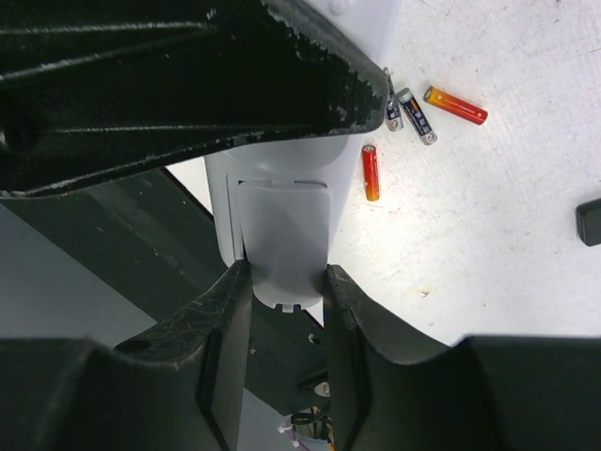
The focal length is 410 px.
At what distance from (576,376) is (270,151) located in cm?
8.8

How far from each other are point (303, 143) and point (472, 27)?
194 millimetres

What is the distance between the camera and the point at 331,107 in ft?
0.249

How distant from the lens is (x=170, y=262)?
0.364 meters

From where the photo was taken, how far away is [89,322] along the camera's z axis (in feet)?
1.382

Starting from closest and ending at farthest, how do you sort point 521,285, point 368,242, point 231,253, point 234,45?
point 234,45 < point 231,253 < point 368,242 < point 521,285

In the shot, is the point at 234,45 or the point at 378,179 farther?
the point at 378,179

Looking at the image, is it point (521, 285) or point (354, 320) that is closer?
point (354, 320)

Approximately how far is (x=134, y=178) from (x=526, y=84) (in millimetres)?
286

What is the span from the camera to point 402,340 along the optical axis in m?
0.076

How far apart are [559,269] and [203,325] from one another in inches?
14.70

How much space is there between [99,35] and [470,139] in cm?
27.2

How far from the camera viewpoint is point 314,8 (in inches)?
2.69

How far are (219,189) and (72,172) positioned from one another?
0.052 metres

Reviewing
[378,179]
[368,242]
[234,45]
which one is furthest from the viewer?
[368,242]

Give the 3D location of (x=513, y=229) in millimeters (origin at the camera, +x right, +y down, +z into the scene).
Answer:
(175, 3, 334)

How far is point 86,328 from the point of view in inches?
16.84

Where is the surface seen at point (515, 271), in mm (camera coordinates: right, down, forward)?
(192, 41, 363)

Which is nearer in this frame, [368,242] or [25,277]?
[368,242]

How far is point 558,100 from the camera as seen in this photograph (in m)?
0.267

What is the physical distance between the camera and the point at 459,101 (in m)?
0.261

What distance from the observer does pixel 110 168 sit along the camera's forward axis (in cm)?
7.8

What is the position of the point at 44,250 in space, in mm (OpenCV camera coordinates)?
(-231, 22, 360)
